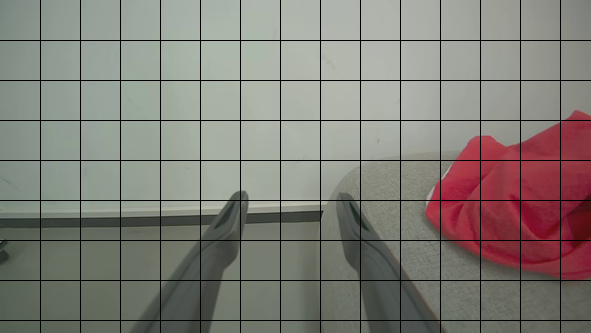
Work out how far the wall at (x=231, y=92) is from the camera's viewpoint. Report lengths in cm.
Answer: 44.4
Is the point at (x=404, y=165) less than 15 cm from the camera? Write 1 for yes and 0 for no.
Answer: 0
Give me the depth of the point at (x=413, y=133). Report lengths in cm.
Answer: 51.5
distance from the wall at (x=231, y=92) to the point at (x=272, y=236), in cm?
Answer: 35.6
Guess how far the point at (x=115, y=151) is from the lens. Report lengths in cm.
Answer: 49.7
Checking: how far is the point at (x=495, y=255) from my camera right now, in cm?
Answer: 14.2
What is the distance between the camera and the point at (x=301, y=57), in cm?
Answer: 41.5
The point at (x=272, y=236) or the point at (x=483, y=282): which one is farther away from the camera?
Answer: point at (x=272, y=236)
